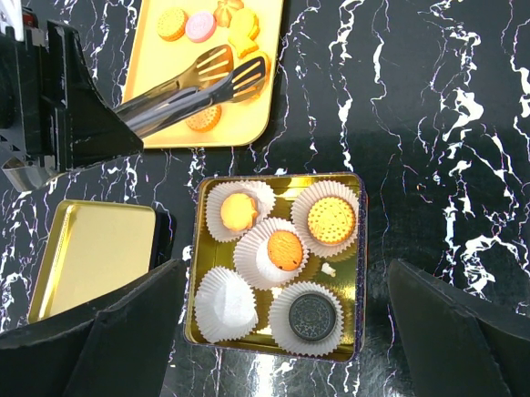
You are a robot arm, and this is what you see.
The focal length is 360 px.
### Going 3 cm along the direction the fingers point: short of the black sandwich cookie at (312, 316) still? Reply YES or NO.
YES

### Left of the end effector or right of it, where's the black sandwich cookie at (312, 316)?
Right

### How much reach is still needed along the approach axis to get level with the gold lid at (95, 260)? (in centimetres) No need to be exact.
18 cm

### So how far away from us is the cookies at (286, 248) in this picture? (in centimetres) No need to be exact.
36 cm

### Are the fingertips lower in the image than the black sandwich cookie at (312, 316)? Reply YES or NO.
NO

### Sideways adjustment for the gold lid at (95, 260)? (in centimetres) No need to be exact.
25 cm left

